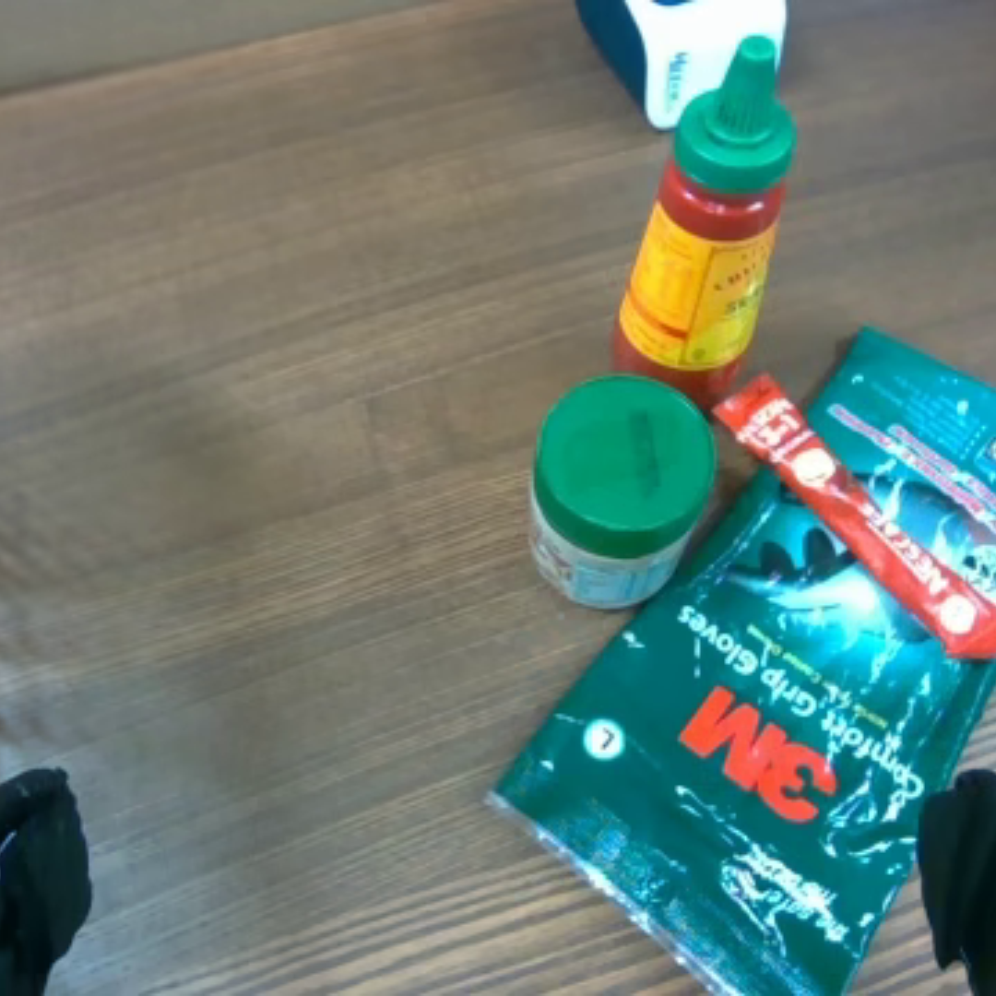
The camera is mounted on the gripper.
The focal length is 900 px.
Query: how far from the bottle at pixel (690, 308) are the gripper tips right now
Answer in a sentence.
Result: I'd put it at 29.3 centimetres.
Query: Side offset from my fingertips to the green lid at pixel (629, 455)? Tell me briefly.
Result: 4.1 centimetres to the right, approximately.
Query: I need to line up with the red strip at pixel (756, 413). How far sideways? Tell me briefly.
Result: Best guess: 10.8 centimetres to the right.
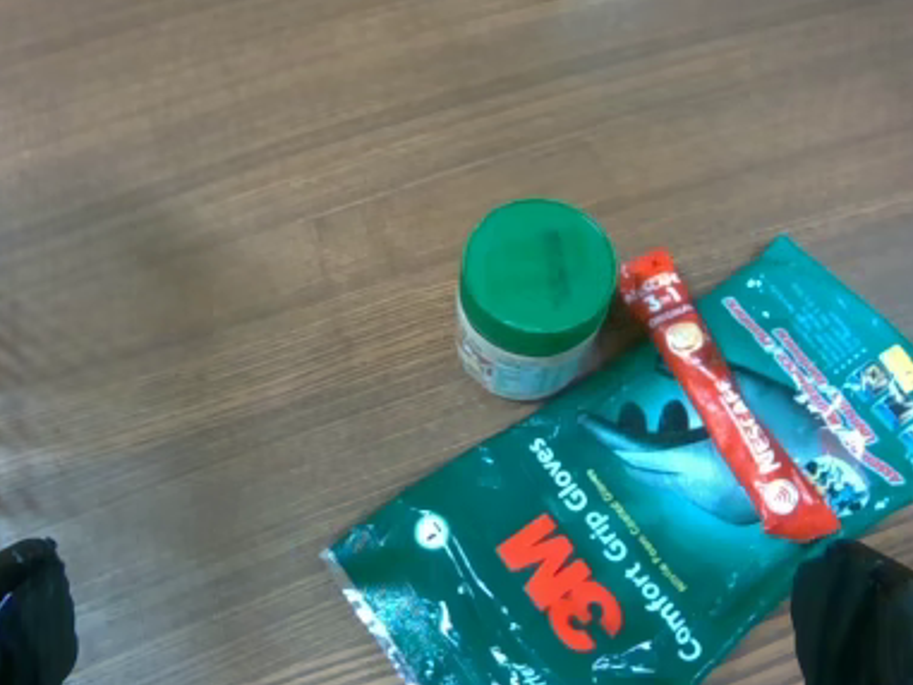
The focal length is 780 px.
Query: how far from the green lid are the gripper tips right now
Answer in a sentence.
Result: I'd put it at 23.9 centimetres.
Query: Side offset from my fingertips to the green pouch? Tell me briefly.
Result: 5.1 centimetres to the right, approximately.
